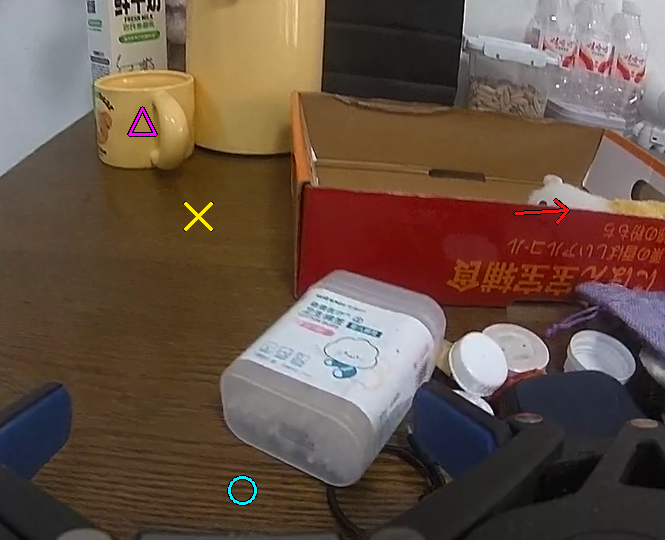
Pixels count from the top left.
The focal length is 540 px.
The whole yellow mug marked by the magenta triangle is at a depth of 44 cm.
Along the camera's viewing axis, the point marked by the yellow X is 39 cm out.
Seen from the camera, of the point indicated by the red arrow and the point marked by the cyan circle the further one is the point indicated by the red arrow.
